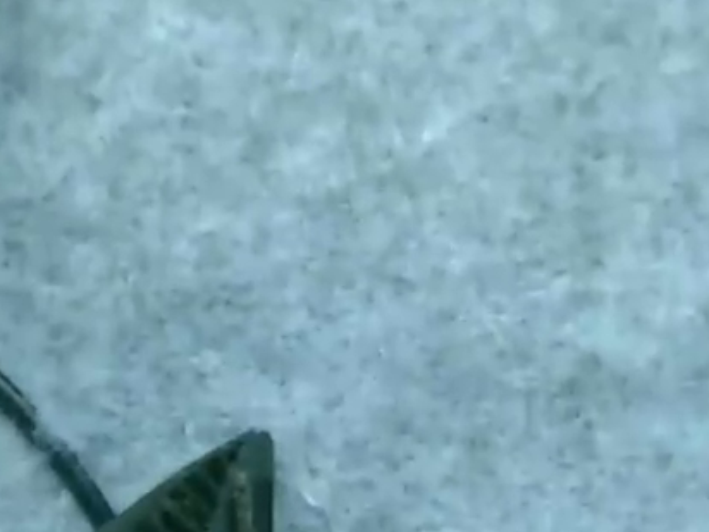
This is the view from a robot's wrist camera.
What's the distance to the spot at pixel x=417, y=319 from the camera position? 0.122 m
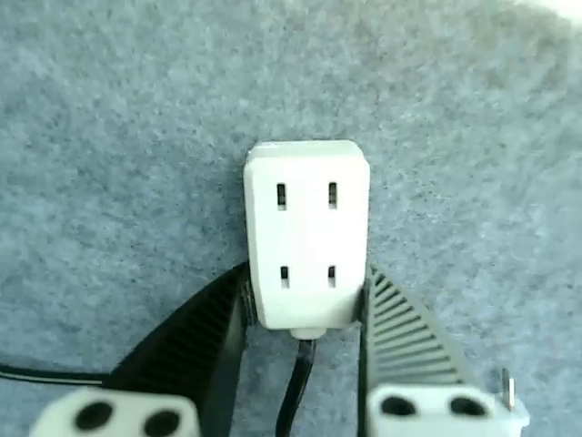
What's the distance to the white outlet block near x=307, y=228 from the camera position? 0.111 m
